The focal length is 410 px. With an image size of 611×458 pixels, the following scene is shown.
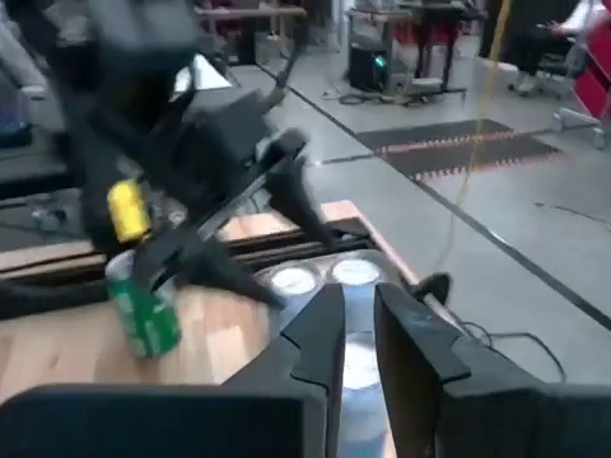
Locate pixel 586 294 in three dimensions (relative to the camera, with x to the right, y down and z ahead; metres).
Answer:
(1.324, 0.309, 1.908)

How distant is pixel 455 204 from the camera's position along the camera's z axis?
265.9 centimetres

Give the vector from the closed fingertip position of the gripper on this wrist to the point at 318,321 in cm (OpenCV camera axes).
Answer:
(-1.0, -0.1, -2.8)

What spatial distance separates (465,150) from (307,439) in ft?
12.166

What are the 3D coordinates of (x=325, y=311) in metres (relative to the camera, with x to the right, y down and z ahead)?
(0.004, 0.017, 0.086)

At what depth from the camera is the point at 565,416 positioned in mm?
35

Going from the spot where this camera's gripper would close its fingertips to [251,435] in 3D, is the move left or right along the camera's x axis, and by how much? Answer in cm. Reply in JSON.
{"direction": "left", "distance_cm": 1.8}

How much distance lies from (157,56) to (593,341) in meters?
1.979

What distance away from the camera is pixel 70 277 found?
0.617 metres

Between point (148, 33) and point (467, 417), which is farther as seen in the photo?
point (148, 33)

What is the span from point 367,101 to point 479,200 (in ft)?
7.965

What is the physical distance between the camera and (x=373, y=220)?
246.3cm

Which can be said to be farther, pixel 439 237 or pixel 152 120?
pixel 439 237

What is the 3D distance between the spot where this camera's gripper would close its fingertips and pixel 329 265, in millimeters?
372

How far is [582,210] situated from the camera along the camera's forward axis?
8.488ft

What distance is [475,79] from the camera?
204.47 inches

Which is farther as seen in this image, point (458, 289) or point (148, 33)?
point (458, 289)

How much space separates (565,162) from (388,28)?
259.5 centimetres

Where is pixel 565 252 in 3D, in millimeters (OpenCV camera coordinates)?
(1418, 128, 2209)

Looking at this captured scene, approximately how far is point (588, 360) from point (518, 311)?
32.2 centimetres

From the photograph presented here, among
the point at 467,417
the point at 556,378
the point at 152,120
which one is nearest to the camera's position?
the point at 467,417

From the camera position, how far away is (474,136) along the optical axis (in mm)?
3692

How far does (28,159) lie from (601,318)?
7.032 ft

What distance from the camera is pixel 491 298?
1.875m

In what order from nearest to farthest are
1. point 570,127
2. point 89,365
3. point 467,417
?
point 467,417, point 89,365, point 570,127

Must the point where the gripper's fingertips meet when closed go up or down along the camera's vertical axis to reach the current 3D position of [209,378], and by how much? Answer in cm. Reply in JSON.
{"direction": "down", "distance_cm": 15.4}

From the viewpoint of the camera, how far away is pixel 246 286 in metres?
0.294
